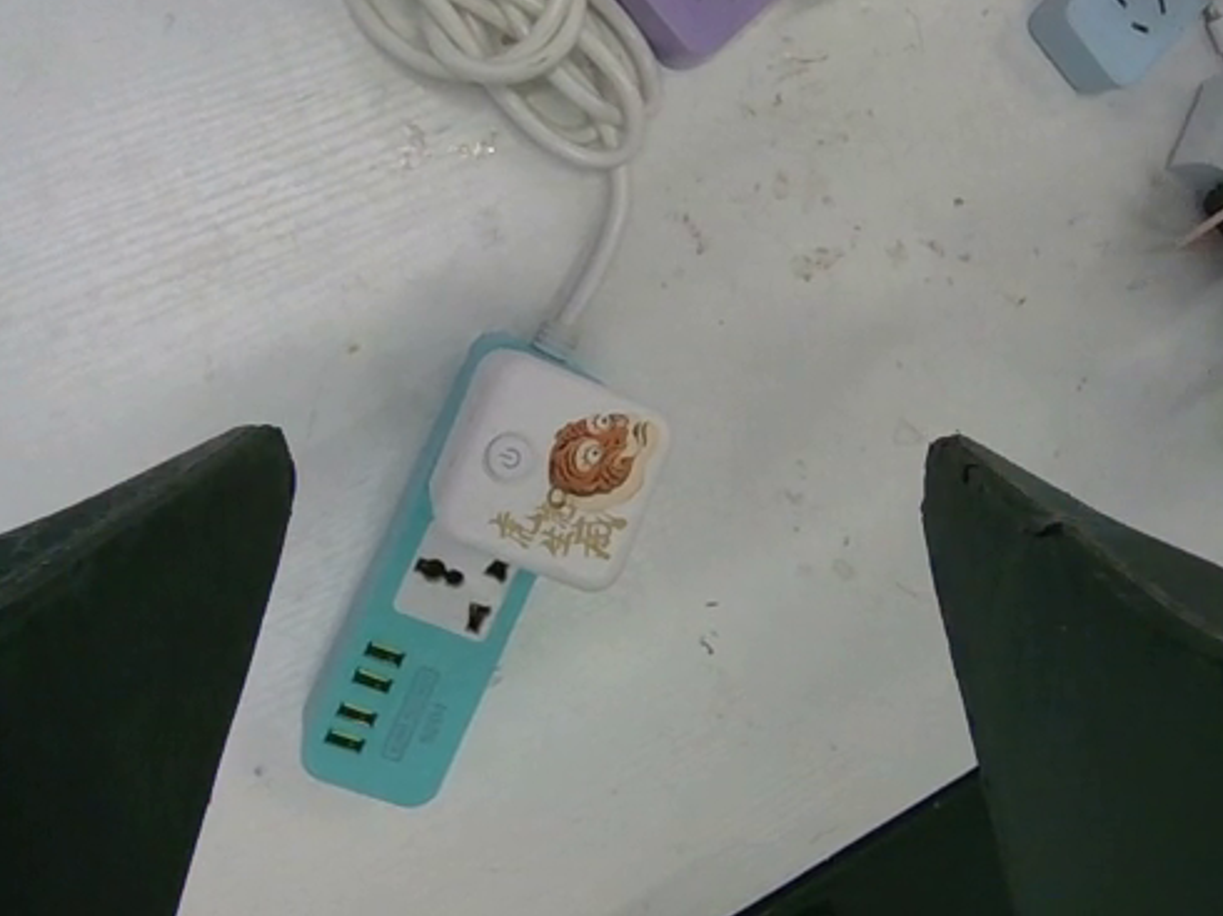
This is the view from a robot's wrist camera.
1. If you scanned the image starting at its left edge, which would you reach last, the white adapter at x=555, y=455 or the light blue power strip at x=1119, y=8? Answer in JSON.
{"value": "the light blue power strip"}
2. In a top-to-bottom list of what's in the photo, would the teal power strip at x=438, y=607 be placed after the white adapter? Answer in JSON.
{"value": "yes"}
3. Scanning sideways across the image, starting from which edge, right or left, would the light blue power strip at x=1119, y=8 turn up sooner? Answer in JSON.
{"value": "right"}
